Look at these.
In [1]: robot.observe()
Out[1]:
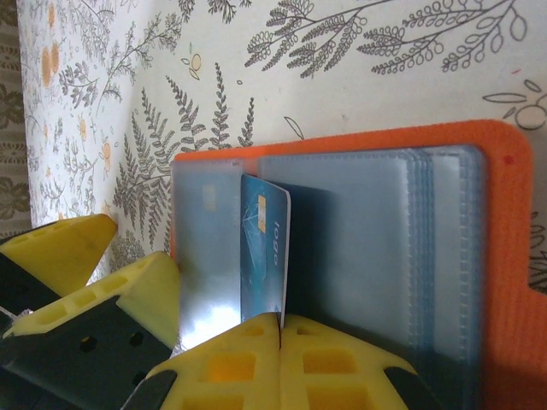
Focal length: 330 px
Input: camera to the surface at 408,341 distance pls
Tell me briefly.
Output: Close to 7.3 cm.
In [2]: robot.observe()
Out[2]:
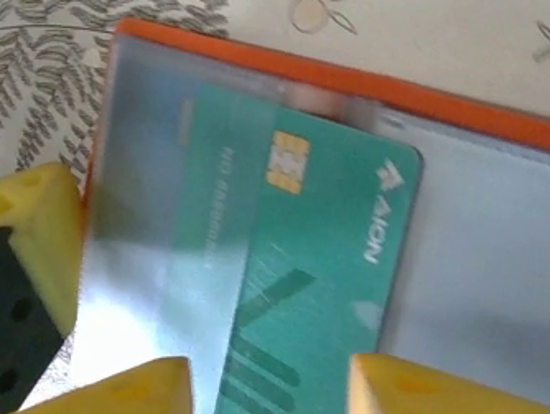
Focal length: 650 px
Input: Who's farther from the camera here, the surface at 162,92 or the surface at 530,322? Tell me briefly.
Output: The surface at 162,92 is more distant.
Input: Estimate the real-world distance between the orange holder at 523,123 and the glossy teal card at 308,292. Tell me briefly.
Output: Around 5.5 cm, point to point.
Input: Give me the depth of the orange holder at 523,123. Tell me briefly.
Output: It's roughly 11.0 cm from the lens.
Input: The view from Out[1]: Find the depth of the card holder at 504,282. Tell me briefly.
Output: Approximately 6.2 cm.
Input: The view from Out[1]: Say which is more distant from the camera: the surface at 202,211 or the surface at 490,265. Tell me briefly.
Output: That's the surface at 202,211.
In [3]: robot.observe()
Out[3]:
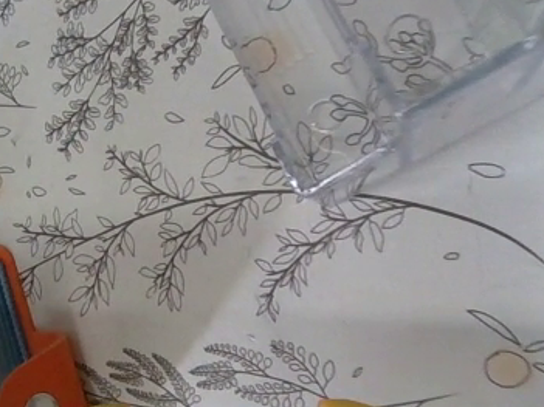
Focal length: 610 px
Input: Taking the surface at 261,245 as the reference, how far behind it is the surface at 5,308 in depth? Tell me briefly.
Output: Looks like 2.3 cm.
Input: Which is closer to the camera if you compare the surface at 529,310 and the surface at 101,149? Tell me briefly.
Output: The surface at 529,310 is the nearer one.
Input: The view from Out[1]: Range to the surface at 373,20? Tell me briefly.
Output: I'd say 8.8 cm.
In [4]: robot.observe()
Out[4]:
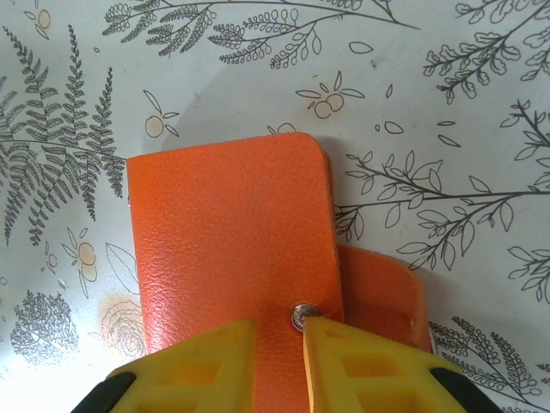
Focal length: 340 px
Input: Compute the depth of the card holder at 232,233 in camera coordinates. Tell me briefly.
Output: Its depth is about 9.6 cm.
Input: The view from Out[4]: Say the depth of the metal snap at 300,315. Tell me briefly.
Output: Close to 9.2 cm.
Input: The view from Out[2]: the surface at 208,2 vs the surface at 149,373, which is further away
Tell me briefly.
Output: The surface at 208,2 is further away.
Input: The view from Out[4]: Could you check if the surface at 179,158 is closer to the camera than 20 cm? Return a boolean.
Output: True
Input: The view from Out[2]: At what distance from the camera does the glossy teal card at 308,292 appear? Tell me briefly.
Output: Somewhere near 13.8 cm.
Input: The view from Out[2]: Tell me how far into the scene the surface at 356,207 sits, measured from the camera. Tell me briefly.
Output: Roughly 12.9 cm from the viewpoint.
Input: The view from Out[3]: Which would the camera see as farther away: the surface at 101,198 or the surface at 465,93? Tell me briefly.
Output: The surface at 101,198, by depth.
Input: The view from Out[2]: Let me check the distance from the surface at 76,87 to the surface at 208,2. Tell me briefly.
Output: Best guess: 5.2 cm.
